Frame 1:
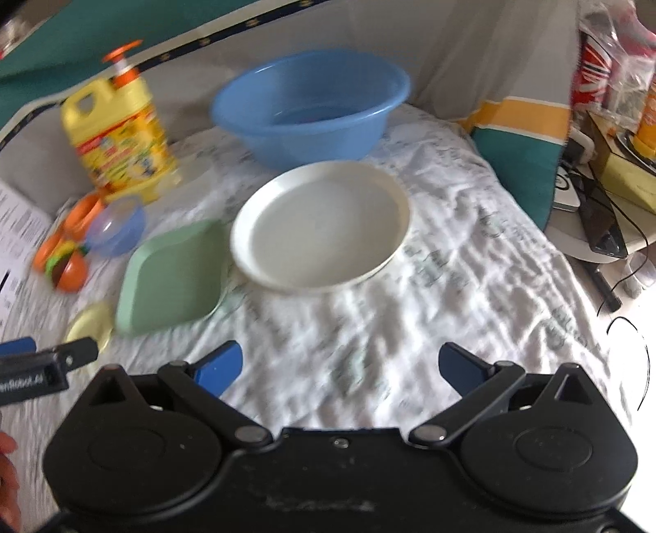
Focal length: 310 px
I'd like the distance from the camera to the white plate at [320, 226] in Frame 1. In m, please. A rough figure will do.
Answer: The depth is 0.32 meters.
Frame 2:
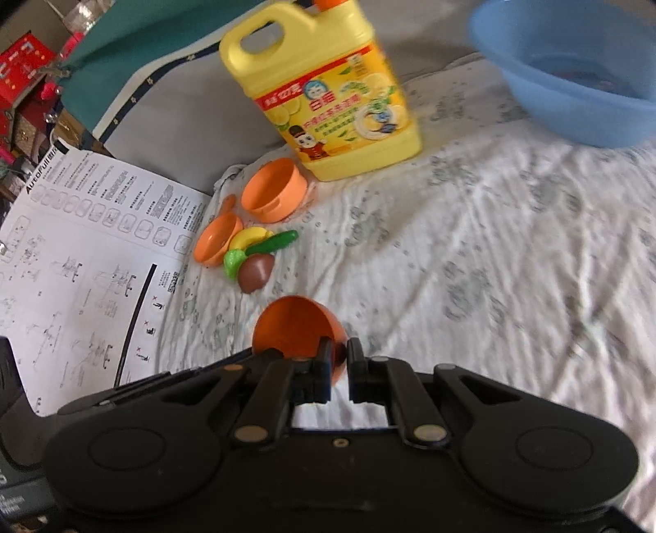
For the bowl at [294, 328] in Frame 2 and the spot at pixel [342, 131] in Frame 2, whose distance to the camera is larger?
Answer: The spot at pixel [342, 131] in Frame 2 is the farther one.
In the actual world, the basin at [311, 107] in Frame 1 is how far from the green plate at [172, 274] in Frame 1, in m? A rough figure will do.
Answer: I get 0.37 meters.
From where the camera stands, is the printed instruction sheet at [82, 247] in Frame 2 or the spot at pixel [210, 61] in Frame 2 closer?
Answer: Closer: the spot at pixel [210, 61] in Frame 2
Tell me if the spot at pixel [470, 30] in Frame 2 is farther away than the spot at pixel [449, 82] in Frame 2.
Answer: nope
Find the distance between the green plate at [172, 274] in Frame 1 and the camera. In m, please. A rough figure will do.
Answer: I'd estimate 0.31 meters.
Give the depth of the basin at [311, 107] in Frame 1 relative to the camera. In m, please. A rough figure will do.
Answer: It's 0.48 meters away.
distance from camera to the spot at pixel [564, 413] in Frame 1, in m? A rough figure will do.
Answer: 0.05 meters or so.
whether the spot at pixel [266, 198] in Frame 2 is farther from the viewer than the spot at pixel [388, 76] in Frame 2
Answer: yep
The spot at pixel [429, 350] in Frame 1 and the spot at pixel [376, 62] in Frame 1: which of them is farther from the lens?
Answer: That would be the spot at pixel [376, 62] in Frame 1.
